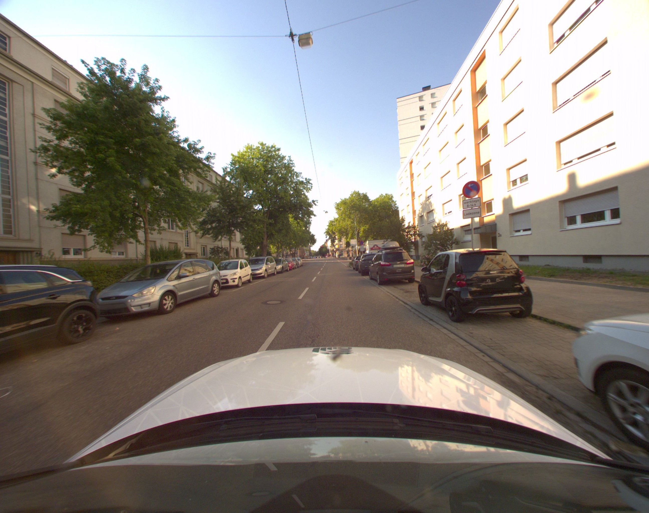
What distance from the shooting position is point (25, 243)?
575 inches

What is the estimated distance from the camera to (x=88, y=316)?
5.16 meters

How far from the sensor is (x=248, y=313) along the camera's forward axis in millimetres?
6630

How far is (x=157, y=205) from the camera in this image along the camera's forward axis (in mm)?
12492

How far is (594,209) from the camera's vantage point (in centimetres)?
1005

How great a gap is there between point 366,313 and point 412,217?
1326 inches

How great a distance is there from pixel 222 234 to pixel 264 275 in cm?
717

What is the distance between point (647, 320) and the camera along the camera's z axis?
6.13 ft

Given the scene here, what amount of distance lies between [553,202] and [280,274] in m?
18.8

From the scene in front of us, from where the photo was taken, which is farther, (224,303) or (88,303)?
(224,303)

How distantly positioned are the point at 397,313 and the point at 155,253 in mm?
21684

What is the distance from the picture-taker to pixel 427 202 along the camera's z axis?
29755 millimetres

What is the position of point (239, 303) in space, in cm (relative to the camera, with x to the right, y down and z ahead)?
(-295, 158, 804)

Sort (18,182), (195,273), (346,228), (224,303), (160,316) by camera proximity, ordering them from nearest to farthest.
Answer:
(160,316) → (224,303) → (195,273) → (18,182) → (346,228)

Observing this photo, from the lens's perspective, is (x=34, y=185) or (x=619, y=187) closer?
(x=619, y=187)

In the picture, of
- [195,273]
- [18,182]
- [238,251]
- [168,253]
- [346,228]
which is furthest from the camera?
[346,228]

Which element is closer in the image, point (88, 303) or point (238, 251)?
point (88, 303)

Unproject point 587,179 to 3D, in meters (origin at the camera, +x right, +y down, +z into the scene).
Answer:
(10.70, -3.06, 10.04)

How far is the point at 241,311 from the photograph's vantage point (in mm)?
6868

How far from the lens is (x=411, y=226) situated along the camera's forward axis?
31874 millimetres

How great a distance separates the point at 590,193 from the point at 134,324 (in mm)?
16893

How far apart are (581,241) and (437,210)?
16.8 m

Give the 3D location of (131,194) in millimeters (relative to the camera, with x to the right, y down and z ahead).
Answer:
(-8787, -2664, 10820)
